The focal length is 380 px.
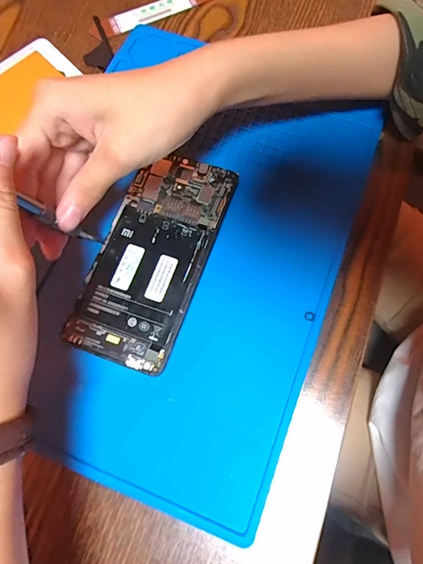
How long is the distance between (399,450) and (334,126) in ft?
1.19

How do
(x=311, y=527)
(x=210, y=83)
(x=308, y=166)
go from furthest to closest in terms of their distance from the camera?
(x=308, y=166) > (x=311, y=527) > (x=210, y=83)

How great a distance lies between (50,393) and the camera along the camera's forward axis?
10.26 inches

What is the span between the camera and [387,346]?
1.901 ft

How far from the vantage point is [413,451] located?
352mm

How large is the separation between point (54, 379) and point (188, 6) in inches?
12.75

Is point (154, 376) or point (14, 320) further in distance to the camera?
point (154, 376)

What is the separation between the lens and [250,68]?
0.20 m

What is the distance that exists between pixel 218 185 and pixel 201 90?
0.264ft

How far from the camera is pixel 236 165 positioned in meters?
0.28

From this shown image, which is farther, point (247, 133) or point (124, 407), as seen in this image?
point (247, 133)

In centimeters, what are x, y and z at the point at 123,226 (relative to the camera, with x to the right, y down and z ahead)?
(-6.1, -4.1, 27.5)

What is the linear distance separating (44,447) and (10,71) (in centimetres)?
29.3

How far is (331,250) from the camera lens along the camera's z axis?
25.6 centimetres

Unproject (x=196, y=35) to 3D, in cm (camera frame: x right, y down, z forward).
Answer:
(-1.3, -22.0, 31.2)

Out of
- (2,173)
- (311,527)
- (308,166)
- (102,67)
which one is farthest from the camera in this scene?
(102,67)

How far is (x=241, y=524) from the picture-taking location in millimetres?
234

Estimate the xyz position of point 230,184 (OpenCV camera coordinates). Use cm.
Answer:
(1.5, -7.2, 26.7)

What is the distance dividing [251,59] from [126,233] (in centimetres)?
14.4

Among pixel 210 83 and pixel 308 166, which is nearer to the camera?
pixel 210 83

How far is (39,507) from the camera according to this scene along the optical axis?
10.04 inches

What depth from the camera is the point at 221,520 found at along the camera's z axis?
235 millimetres

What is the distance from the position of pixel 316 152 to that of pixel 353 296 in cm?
11.2
